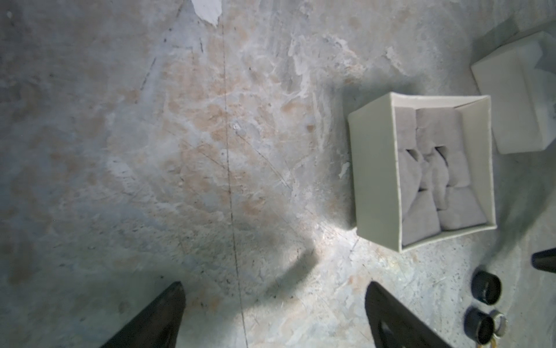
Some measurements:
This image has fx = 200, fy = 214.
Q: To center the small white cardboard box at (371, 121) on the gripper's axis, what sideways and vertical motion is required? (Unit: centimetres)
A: 5.0 centimetres to the right / 6.7 centimetres up
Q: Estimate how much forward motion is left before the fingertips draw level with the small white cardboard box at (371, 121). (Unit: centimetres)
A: roughly 4.0 centimetres
